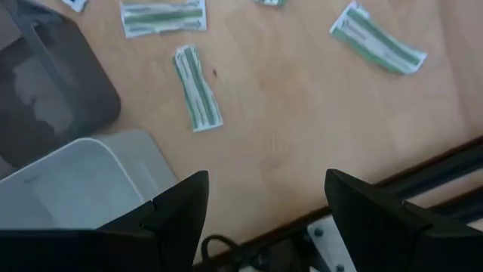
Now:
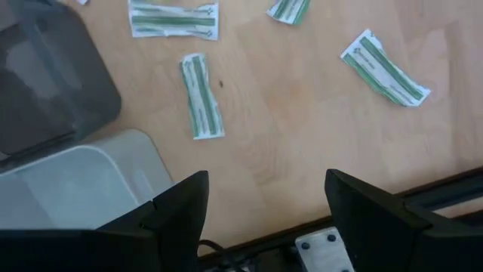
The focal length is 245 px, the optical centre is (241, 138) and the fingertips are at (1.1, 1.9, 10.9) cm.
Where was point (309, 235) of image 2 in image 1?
[321, 220]
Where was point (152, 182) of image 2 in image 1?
[156, 178]
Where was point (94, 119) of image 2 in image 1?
[94, 117]
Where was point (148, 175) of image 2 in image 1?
[150, 170]
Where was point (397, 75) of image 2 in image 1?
[390, 43]
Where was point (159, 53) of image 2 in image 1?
[152, 49]
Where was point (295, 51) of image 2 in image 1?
[284, 31]
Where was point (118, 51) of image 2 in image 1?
[114, 53]
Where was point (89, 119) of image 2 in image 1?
[89, 117]
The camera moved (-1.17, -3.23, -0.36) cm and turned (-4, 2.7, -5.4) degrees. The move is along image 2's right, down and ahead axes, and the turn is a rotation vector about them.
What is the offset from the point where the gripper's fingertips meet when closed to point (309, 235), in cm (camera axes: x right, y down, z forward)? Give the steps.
In image 1: (321, 220)
Lens distortion: small
With the camera's turn undone = (321, 220) rotated by (4, -2.7, 5.4) degrees = (300, 207)
Disparity in y = 207 - 235 = -28 px
Pixels from centre = 207 - 138 = 69 px
Depth = (focal length * move down - pixels from centre * move ahead) / disparity = (245 * (-3.23) - 69 * (-0.36)) / (-28) = (-791.35 - (-24.84)) / (-28) = -766.51 / (-28) = 27.4 cm
Right of the camera = (x - centre x) * depth / focal length = (309 - 241) * 27.4 / 245 = 7.6 cm
Down from the camera = (y - centre y) * depth / focal length = (235 - 138) * 27.4 / 245 = 10.8 cm
From the fingertips = (right, down, depth) - fingertips = (7.6, 10.8, 27.4) - (1.1, 1.9, 10.9) = (6.5, 8.9, 16.5) cm
Would the fingertips close on that exact spot? no
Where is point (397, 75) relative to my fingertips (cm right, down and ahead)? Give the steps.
In image 1: (390, 43)
Lens distortion: small
With the camera's turn undone = (390, 43) rotated by (4, -2.7, 5.4) degrees = (387, 40)
Disparity in y = 40 - 75 = -35 px
Pixels from centre = 40 - 138 = -98 px
Depth = (focal length * move down - pixels from centre * move ahead) / disparity = (245 * (-3.23) - (-98) * (-0.36)) / (-35) = (-791.35 - 35.28) / (-35) = -826.63 / (-35) = 23.6 cm
Right of the camera = (x - centre x) * depth / focal length = (397 - 241) * 23.6 / 245 = 15.0 cm
Down from the camera = (y - centre y) * depth / focal length = (75 - 138) * 23.6 / 245 = -6.1 cm
From the fingertips = (right, down, depth) - fingertips = (15.0, -6.1, 23.6) - (1.1, 1.9, 10.9) = (13.9, -8.0, 12.7) cm
Would the fingertips close on that exact spot? no
